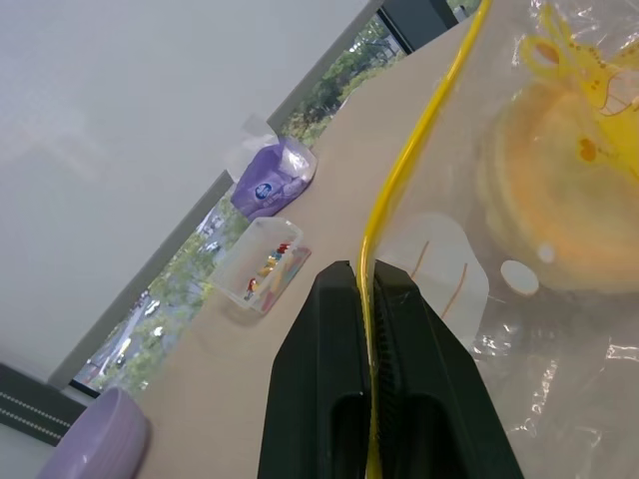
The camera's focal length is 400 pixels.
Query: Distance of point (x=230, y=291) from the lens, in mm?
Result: 422
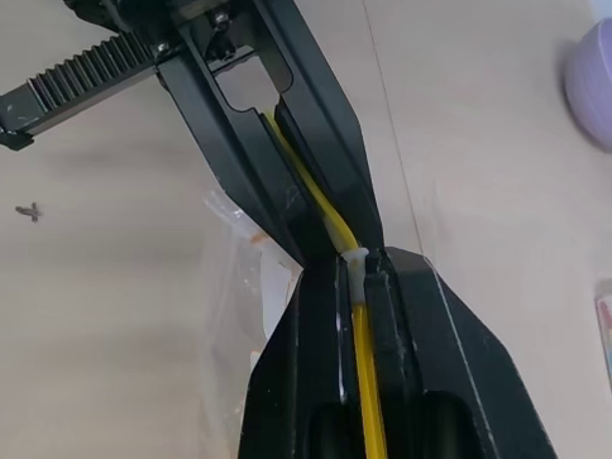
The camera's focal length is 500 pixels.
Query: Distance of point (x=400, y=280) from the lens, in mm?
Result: 76
